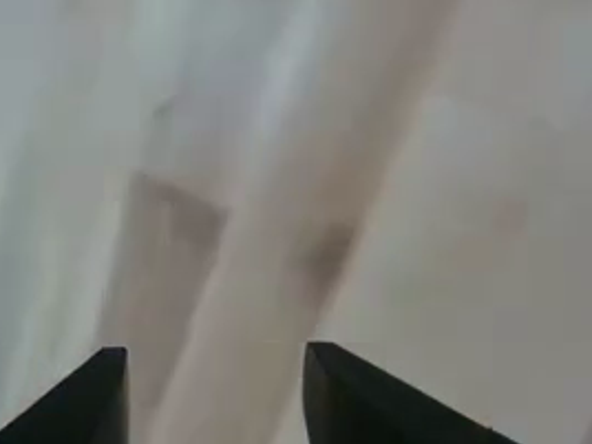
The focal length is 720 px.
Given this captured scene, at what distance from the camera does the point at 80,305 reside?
10.53 inches

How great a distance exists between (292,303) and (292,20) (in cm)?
9.4

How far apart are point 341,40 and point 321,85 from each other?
0.015 metres

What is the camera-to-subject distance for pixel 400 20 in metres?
0.232

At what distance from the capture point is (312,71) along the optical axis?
9.39 inches

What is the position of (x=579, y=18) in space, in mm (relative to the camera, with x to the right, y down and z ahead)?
(78, -57, 224)

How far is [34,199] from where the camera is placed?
0.263 meters

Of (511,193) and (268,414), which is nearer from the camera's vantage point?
(511,193)

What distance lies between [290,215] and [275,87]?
0.141ft

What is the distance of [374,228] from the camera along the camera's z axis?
24.4 centimetres

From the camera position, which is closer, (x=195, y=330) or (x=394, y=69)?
(x=394, y=69)

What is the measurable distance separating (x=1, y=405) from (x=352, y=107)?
0.611 ft

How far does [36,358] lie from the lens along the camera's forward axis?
0.902 ft

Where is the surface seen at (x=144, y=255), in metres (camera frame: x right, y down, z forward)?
(-0.056, 0.012, 0.259)

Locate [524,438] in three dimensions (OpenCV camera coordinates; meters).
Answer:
(0.072, 0.070, 0.247)

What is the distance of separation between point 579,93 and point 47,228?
7.20 inches

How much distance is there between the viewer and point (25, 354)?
27.6 cm

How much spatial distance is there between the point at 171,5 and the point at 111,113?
0.141 ft

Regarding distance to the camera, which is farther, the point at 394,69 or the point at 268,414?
the point at 268,414

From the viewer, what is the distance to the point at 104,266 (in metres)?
0.263

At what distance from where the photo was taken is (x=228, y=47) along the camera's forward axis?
0.241 m
